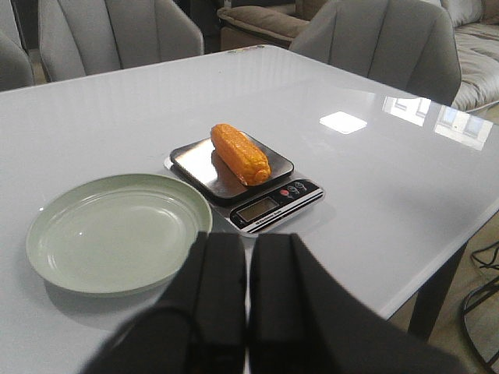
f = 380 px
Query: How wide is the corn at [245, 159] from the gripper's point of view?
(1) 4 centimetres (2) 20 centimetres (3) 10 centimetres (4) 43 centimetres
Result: 1
